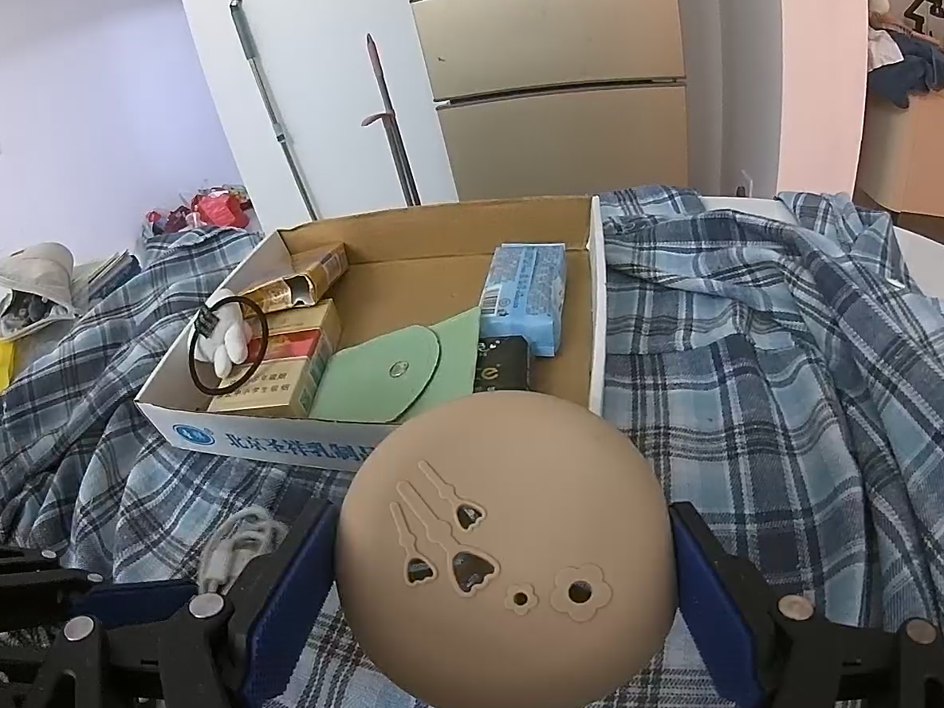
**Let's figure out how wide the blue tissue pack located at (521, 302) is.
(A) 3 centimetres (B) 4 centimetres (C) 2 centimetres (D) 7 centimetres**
(B) 4 centimetres

